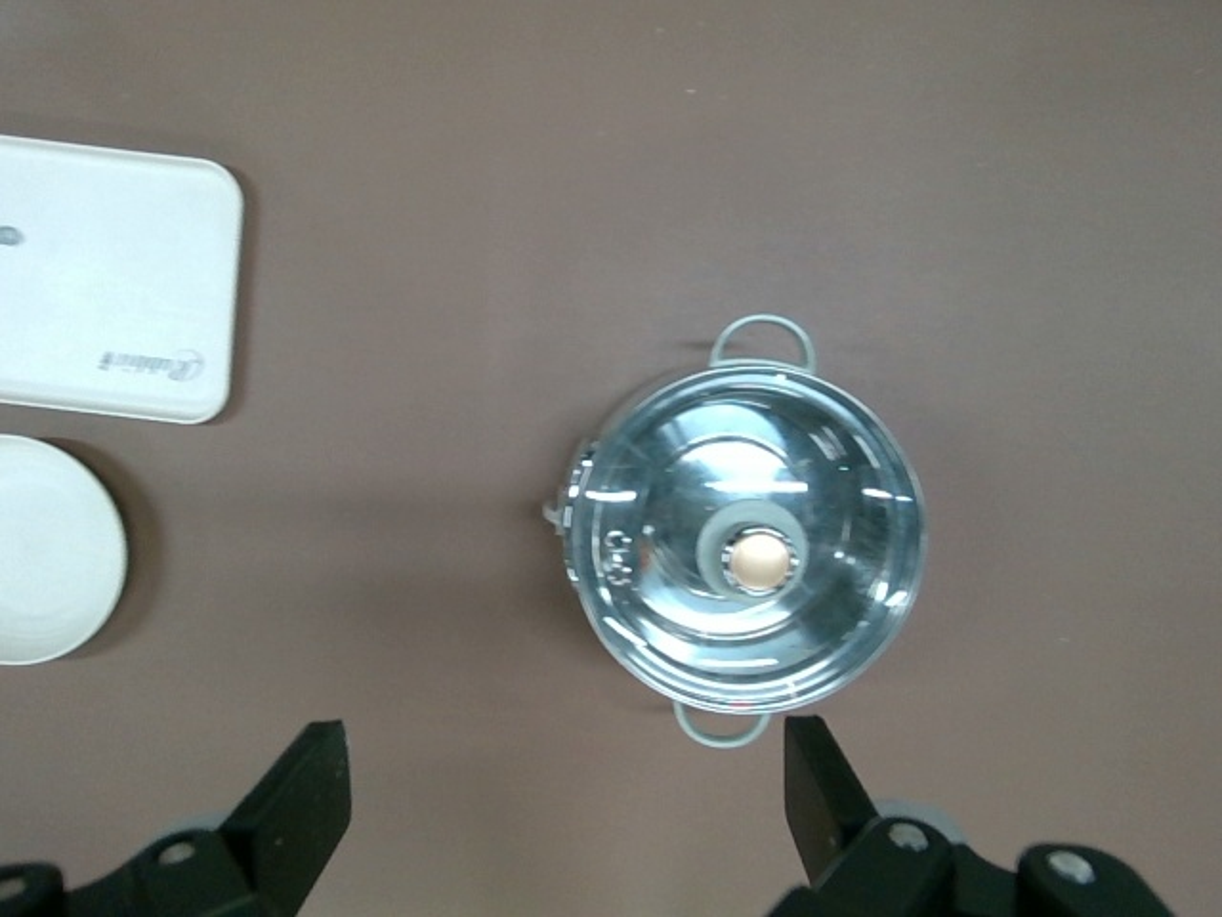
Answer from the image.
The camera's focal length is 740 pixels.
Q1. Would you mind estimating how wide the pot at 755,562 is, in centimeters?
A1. Approx. 24.3 centimeters.

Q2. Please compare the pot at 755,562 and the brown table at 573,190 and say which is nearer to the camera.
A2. The pot.

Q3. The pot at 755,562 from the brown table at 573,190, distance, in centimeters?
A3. Approx. 35.2 centimeters.

